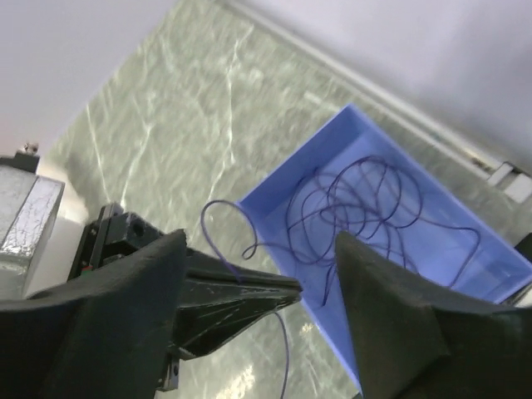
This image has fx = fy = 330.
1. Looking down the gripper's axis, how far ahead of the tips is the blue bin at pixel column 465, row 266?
Still 7.4 cm.
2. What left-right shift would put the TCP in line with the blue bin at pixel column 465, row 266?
19.7 cm to the right or so.
